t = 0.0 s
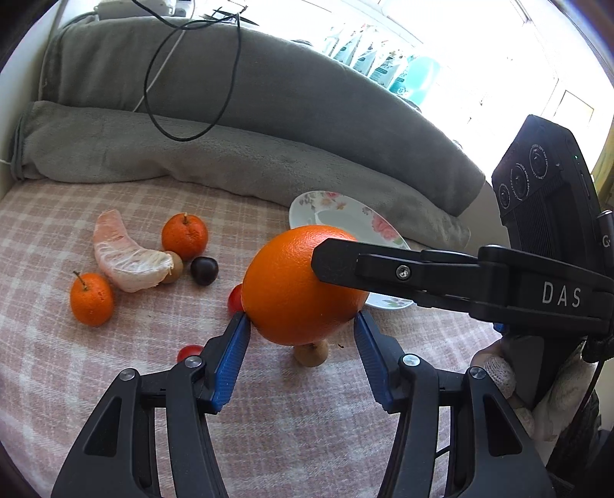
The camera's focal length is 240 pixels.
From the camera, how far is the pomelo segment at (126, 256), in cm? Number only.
13.6
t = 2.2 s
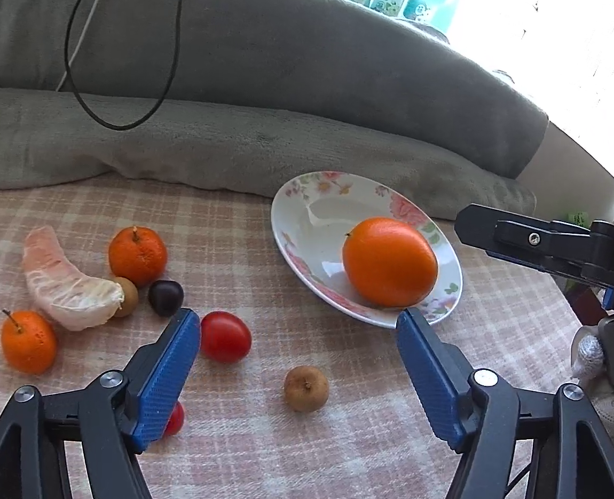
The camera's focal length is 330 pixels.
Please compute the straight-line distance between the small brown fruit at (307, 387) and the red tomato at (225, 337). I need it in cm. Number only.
5.3
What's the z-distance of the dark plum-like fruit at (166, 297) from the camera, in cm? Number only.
19.2
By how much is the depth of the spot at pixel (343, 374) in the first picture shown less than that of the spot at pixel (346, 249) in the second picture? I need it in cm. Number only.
5.2
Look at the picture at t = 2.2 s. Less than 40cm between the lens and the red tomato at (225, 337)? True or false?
true
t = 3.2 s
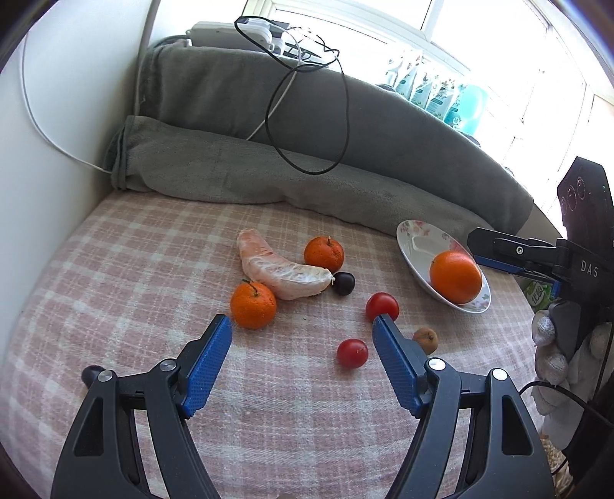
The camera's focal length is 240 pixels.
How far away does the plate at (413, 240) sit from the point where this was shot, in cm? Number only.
32.8
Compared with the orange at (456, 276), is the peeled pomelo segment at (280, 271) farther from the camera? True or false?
false
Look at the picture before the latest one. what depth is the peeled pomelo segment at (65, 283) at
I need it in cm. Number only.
15.8
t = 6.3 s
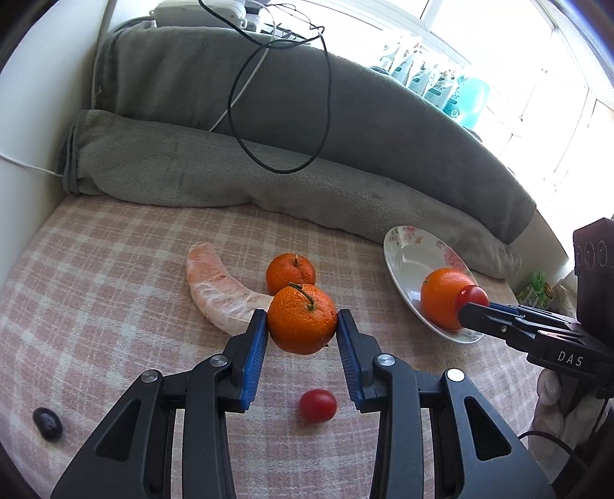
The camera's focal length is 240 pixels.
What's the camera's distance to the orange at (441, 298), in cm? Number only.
20.2
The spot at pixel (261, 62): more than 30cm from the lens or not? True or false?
false
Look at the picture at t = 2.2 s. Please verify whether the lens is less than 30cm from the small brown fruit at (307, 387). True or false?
true
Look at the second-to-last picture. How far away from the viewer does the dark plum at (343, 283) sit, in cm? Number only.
23.0
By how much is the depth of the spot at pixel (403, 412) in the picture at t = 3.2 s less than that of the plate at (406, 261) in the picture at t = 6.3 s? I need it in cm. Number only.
13.4
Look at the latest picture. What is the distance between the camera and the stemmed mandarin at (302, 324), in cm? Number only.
10.5
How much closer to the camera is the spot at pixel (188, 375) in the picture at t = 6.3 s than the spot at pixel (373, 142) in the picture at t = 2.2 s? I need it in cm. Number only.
25.5
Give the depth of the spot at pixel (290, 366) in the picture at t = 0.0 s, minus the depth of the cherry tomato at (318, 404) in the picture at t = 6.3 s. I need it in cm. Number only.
3.8
